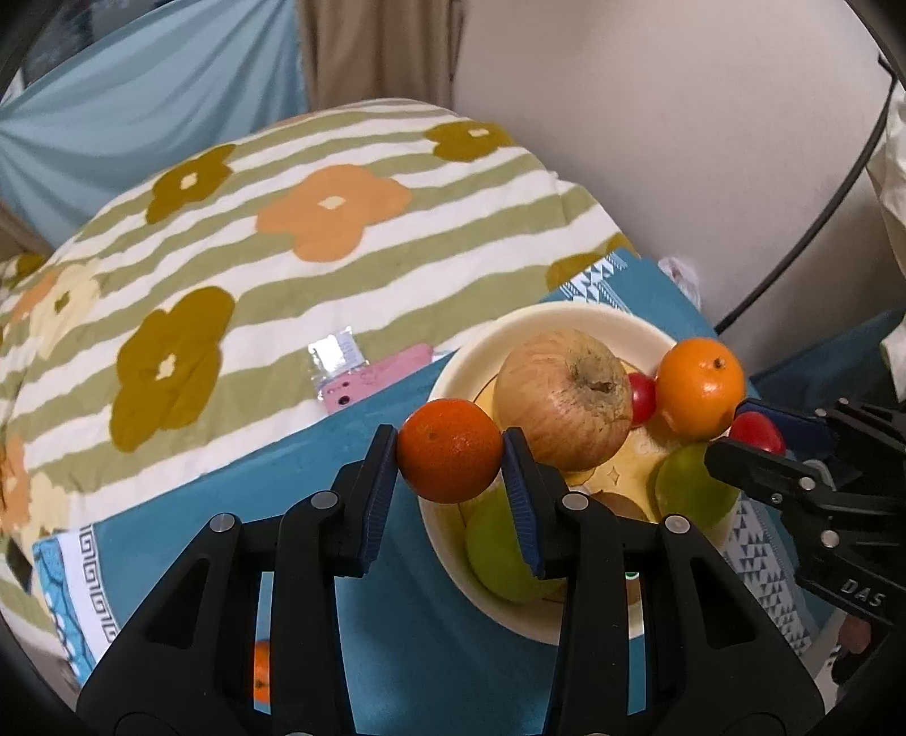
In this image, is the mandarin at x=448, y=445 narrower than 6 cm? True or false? True
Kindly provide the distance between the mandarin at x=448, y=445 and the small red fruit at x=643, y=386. Roughly 14.2 cm
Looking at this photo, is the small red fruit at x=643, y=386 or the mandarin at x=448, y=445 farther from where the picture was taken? The small red fruit
